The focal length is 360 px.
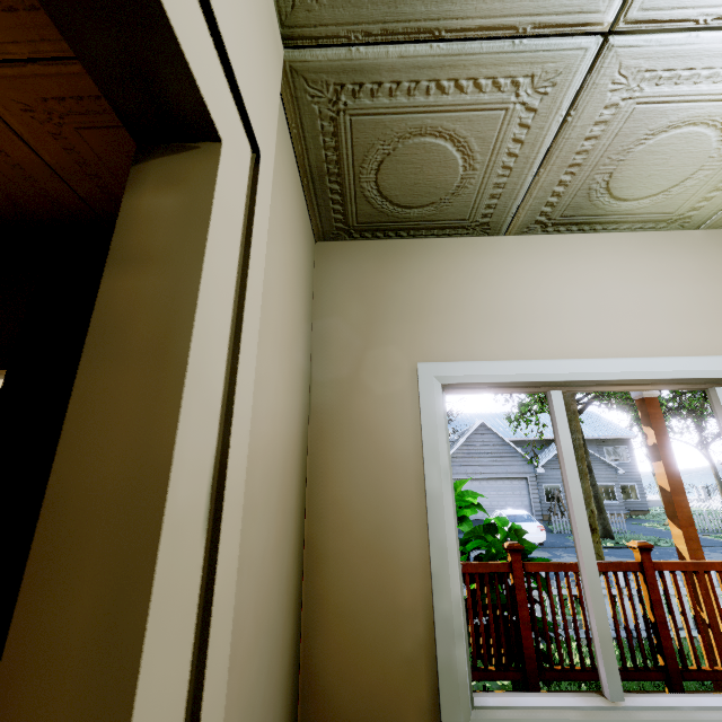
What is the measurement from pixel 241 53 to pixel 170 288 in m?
0.54

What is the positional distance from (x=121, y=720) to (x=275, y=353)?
0.82 meters

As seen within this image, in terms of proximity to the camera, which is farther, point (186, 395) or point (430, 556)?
point (430, 556)

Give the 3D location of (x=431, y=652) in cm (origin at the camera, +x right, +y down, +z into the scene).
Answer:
(26, 106, 131)

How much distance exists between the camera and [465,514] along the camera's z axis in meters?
5.32

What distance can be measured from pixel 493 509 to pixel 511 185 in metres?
24.3

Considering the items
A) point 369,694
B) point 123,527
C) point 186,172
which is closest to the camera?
point 123,527

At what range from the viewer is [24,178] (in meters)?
1.52

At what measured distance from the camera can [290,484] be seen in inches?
48.7

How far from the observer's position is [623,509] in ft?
87.4

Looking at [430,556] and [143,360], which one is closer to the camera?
[143,360]

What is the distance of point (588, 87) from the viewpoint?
120 cm

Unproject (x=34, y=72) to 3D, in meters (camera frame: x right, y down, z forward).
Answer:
(-1.03, -0.91, 1.14)

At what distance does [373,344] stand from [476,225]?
808mm

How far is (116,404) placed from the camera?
1.53ft

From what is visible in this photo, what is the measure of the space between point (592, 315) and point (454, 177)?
933mm

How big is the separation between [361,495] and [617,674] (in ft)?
3.63

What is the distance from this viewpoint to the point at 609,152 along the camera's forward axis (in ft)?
4.72

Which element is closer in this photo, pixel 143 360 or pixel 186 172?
pixel 143 360

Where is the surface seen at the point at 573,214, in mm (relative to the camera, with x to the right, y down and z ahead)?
(1039, -714, 1765)

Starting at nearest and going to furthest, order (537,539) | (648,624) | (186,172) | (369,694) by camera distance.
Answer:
(186,172) < (369,694) < (648,624) < (537,539)

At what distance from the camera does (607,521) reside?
58.0 feet

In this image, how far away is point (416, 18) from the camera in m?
1.02
